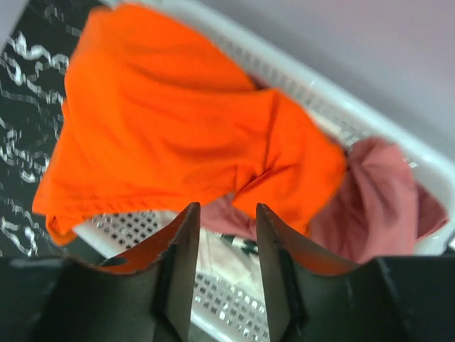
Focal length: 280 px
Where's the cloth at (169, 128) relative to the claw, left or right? left
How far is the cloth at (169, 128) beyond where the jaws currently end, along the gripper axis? 114 mm
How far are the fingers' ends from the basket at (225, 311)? 199 mm
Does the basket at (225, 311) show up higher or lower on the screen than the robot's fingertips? lower
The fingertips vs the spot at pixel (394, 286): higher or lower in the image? higher
